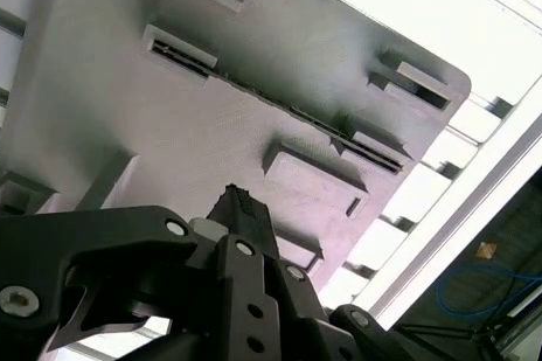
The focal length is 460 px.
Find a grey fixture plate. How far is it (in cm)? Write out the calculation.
Position in the image: (197, 71)
Endpoints: (23, 44), (413, 162)
Apparent size = √((413 - 23)² + (162 - 44)²) = 407 px
Physical size ≈ 20.8 cm
Distance = focal length × physical size / apparent size = 460 × 20.8 / 407 = 23.5 cm
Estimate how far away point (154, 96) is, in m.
0.245
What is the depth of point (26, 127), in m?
0.260
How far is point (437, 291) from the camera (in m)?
1.231
